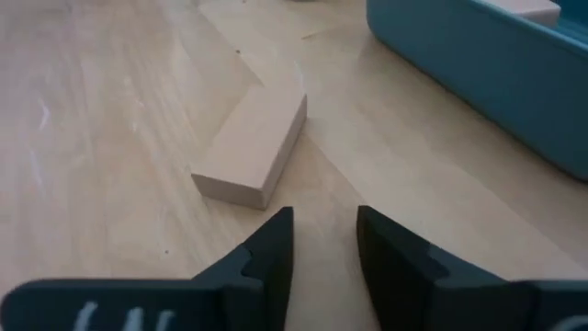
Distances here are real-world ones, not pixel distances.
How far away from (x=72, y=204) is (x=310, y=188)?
3.82 inches

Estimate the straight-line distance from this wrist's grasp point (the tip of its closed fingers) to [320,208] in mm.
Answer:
8

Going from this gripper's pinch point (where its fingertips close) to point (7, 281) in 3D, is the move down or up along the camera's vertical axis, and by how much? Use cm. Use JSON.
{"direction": "down", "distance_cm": 2.0}

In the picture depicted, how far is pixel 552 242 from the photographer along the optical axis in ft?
0.346

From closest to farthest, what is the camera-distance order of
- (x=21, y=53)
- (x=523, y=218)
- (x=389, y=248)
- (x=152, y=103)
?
(x=389, y=248) < (x=523, y=218) < (x=152, y=103) < (x=21, y=53)

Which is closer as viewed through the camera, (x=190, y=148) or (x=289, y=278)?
(x=289, y=278)

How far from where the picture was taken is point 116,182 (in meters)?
0.126

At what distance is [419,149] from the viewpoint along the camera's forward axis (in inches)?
5.35

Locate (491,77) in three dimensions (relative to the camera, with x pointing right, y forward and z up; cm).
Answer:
(8.4, 12.6, 3.8)

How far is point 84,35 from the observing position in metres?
0.214

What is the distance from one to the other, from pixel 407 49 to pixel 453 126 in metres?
0.054

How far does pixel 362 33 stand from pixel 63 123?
0.190 meters

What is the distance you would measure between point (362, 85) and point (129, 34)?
172 mm

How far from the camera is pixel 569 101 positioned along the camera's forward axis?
0.337 feet

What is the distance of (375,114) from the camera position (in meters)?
0.152

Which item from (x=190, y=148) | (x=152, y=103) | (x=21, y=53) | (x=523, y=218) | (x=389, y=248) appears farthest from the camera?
(x=21, y=53)

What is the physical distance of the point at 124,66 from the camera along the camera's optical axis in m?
0.185

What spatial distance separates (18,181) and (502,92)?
0.210 meters

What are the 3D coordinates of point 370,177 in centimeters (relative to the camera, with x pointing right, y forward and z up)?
(3.2, 12.6, -0.5)

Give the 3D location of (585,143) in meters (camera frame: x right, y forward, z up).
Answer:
(0.104, 0.105, 0.008)

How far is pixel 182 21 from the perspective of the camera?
8.88 inches

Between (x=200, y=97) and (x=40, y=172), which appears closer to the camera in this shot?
(x=40, y=172)

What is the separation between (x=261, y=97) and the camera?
0.462 ft

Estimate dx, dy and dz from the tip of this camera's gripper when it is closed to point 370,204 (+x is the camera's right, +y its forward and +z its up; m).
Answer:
(0.019, 0.008, 0.003)

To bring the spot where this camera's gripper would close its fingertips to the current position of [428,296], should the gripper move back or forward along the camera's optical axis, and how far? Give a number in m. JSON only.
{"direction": "back", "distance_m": 0.052}

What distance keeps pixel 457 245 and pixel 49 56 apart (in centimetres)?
25.8
